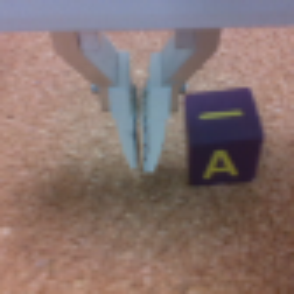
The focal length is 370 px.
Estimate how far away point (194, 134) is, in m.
0.172
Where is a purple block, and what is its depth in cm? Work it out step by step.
Location: (225, 134)
Opposite edges: (221, 93), (227, 181)
Size in the image = √((227 − 221)² + (181 − 93)²) = 88 px
True size ≈ 4.4 cm
Depth = focal length × true size ÷ size in the image = 370 × 4.4 ÷ 88 = 18.5 cm
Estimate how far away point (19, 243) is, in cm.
18.3
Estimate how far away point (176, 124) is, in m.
0.225
